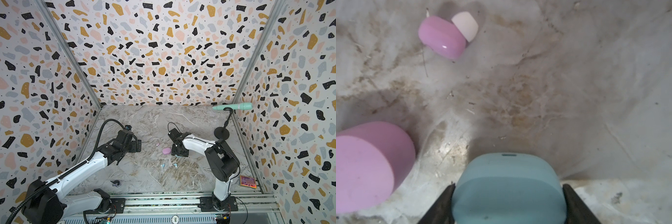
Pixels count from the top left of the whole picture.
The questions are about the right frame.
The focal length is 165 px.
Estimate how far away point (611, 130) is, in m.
0.09
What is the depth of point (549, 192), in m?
0.08
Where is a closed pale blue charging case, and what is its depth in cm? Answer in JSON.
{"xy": [509, 198], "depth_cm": 7.5}
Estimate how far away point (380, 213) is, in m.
0.12
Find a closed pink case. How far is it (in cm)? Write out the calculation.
Position in the image: (348, 168)
Endpoints: (340, 132), (372, 207)
Span in pixels = sqrt((372 - 340)**2 + (207 - 132)**2) = 82 px
Real span ~ 4.1 cm
Depth = focal length * real span / span in pixels = 165 * 4.1 / 82 = 8.2 cm
